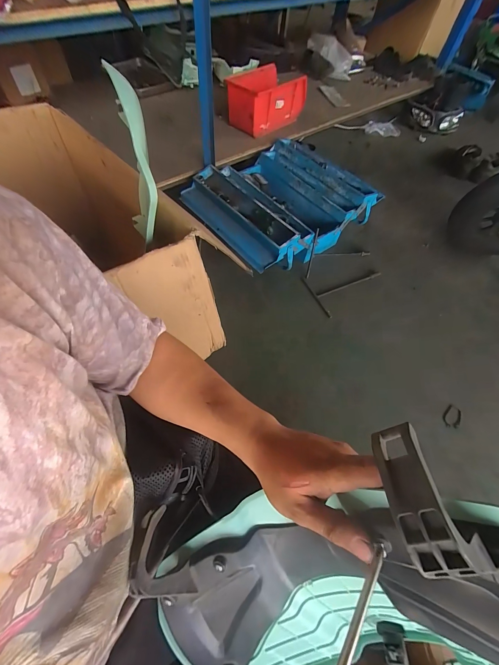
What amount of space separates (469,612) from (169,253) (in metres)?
0.48

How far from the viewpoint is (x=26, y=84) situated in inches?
42.88

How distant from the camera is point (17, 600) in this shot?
19.3cm

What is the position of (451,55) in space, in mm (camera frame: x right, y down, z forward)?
(1232, -1690, 1686)

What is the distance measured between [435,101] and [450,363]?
1717mm

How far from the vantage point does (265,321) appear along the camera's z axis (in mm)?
874

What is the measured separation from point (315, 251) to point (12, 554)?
104.1 cm

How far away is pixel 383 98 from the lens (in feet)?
5.11

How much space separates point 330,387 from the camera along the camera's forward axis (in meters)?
0.84

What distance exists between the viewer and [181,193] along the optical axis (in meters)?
1.07

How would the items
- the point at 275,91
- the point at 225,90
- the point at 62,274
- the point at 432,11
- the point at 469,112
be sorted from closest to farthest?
the point at 62,274
the point at 275,91
the point at 225,90
the point at 432,11
the point at 469,112

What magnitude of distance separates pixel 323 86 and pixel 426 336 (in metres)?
1.46

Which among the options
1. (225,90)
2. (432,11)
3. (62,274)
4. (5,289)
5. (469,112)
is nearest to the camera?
(5,289)

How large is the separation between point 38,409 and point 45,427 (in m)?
0.01

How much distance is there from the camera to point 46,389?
176 millimetres

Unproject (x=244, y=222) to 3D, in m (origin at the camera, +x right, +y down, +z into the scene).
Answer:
(-0.017, -0.379, 0.948)

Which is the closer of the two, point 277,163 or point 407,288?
point 407,288

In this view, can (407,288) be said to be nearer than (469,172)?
Yes

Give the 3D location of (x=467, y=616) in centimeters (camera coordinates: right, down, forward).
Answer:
(14.1, 18.3, 17.8)

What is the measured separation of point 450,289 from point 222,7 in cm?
114.5

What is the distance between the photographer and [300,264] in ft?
3.44

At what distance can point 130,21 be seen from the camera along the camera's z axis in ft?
2.11

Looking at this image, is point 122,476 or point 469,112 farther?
point 469,112
